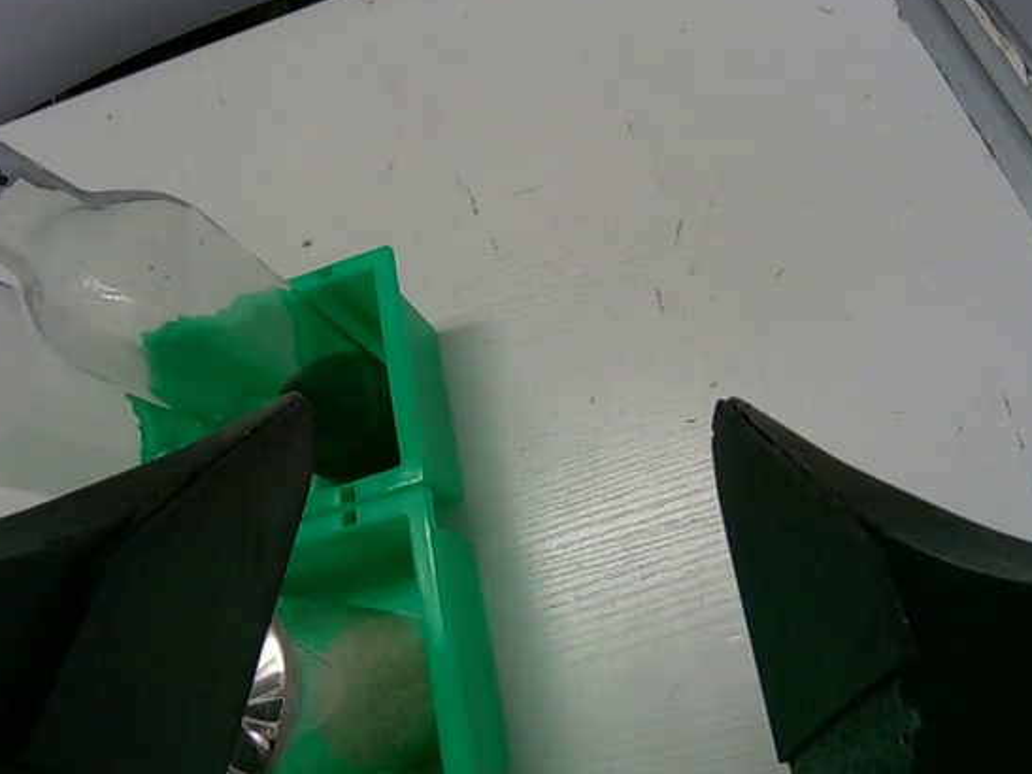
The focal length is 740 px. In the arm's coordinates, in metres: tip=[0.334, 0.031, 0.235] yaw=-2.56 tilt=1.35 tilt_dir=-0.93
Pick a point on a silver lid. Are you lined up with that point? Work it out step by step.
Silver lid: pixel (268, 722)
Going straight down, the gripper lands at: (655, 572)
Gap right in the picture ~ -0.089 m
Gap up in the picture ~ -0.060 m
Picture right, in the arm's axes = (cos(yaw), sin(yaw)) = (cos(-2.56), sin(-2.56)) = (-0.836, -0.549)
Picture up, in the arm's axes = (-sin(yaw), cos(yaw)) = (0.549, -0.836)
Move = gap right * picture right + gap up * picture up = -0.089 * (-0.836, -0.549) + (-0.060) * (0.549, -0.836) = (0.041, 0.099) m
New position = tip + move = (0.334, 0.031) + (0.041, 0.099) = (0.375, 0.130) m
Length of the move = sqrt(0.041**2 + 0.099**2) = 0.107 m
Lined up (within 0.02 m)? 0.107 >= 0.02, so no
